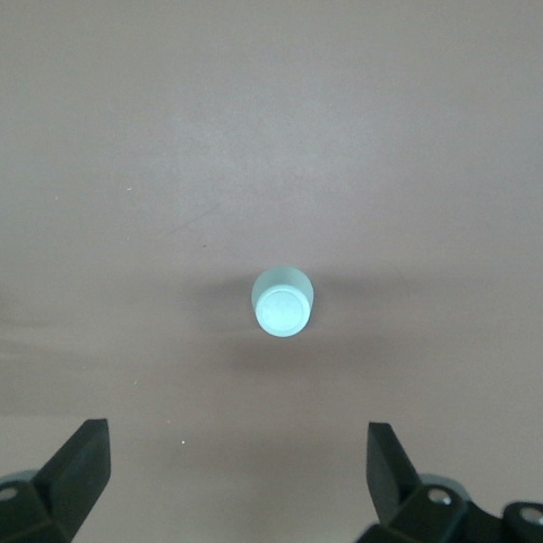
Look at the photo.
Question: Is my end effector aligned on the green cup inside 4cm? True or false?
Answer: true

Question: how far do I still have to push forward to be even with the green cup
Measure in centimeters. Round it.
Answer: About 29cm.

